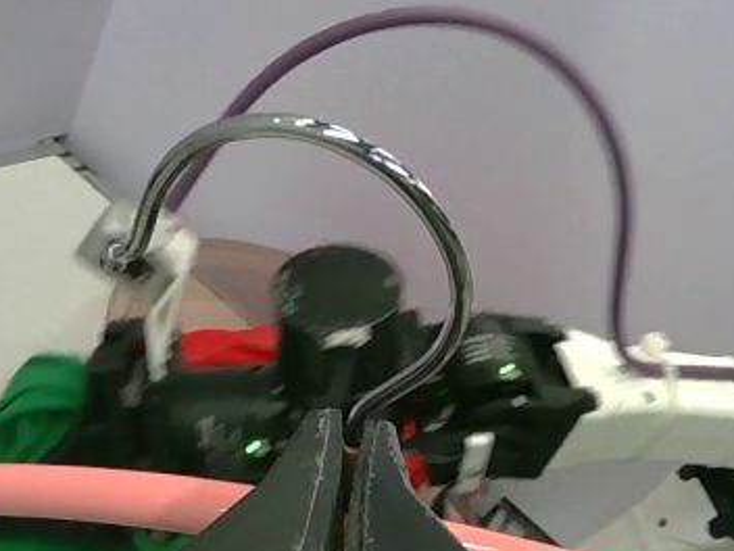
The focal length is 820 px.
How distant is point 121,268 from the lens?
0.357m

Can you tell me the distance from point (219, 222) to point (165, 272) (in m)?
0.660

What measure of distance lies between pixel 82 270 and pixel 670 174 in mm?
621

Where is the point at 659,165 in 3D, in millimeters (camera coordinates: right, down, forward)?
(272, -101, 766)

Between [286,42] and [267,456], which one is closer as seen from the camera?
[267,456]

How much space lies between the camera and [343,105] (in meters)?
0.900

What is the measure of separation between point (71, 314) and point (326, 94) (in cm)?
35.6

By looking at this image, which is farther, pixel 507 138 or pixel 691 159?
pixel 507 138

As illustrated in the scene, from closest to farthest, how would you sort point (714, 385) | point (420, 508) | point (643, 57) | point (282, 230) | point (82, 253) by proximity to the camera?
point (420, 508) → point (82, 253) → point (714, 385) → point (643, 57) → point (282, 230)

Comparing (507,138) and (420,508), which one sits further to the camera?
(507,138)

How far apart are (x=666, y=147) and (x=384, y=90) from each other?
290mm

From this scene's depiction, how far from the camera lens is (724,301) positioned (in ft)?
2.527

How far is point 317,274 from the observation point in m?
0.353

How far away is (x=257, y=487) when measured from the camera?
10.3 cm

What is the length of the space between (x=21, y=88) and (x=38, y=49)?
5.3cm

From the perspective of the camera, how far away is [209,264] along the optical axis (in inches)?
34.41

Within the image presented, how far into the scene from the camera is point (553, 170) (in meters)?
0.813

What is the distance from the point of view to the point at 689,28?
2.382ft

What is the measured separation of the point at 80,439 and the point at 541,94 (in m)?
0.571

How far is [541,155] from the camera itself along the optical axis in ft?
2.673

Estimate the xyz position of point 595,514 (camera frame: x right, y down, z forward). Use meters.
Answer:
(0.260, 0.272, 0.911)

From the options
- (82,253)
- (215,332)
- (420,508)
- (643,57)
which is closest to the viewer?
(420,508)

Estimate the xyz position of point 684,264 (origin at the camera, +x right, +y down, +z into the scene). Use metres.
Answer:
(0.302, -0.010, 0.778)
